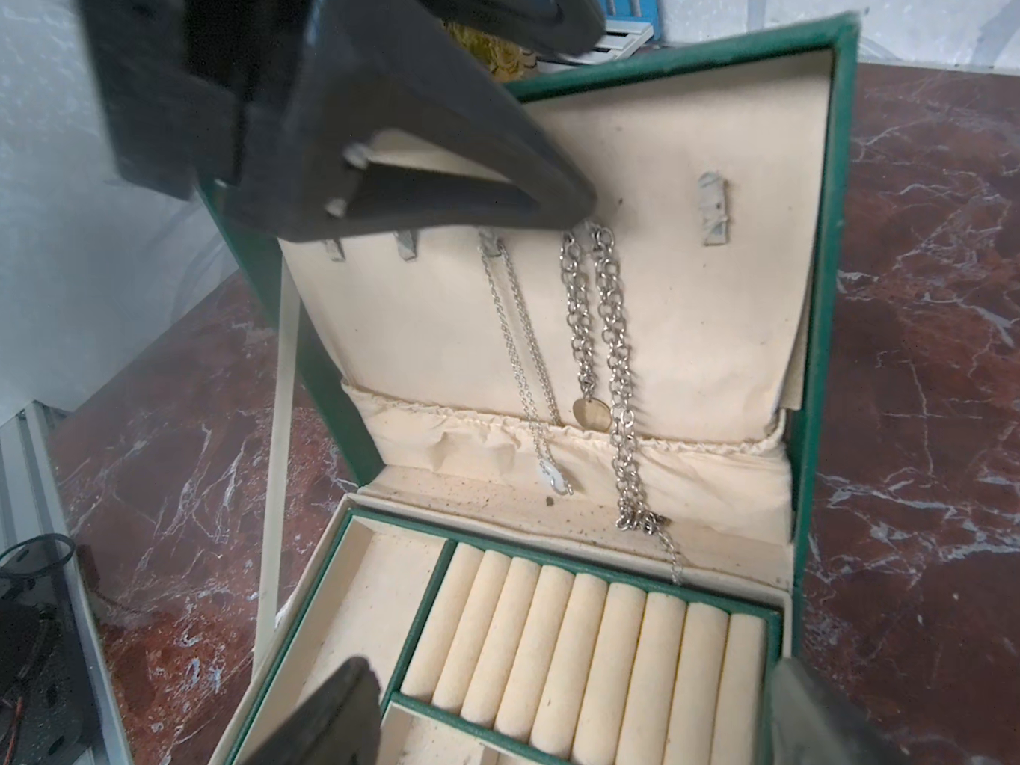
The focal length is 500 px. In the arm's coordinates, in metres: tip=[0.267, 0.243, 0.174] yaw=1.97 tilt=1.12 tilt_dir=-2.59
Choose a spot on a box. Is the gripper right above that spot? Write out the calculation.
Box: at (736, 109)
Where the gripper would land: (668, 731)
Gap right in the picture ≈ 0.052 m
Gap up in the picture ≈ 0.117 m
Picture right, in the arm's axes = (cos(yaw), sin(yaw)) = (cos(1.97), sin(1.97)) = (-0.389, 0.921)
Picture up, in the arm's axes = (-sin(yaw), cos(yaw)) = (-0.921, -0.389)
Move = gap right × picture right + gap up × picture up = 0.052 × (-0.389, 0.921) + 0.117 × (-0.921, -0.389) = (-0.128, 0.002) m
New position = tip + move = (0.267, 0.243) + (-0.128, 0.002) = (0.139, 0.245) m
Length of the move = √((-0.128)² + 0.002²) = 0.128 m
Lined up (within 0.02 m)? 0.128 ≥ 0.02, so no
